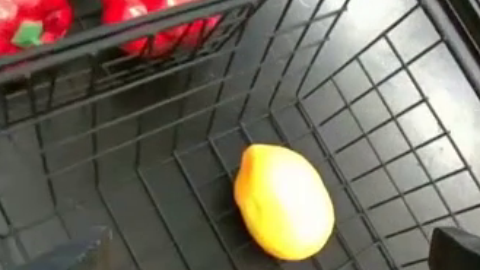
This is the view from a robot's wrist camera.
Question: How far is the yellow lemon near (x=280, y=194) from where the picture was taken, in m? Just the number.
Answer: 0.302

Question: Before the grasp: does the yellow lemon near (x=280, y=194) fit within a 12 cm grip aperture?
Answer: yes

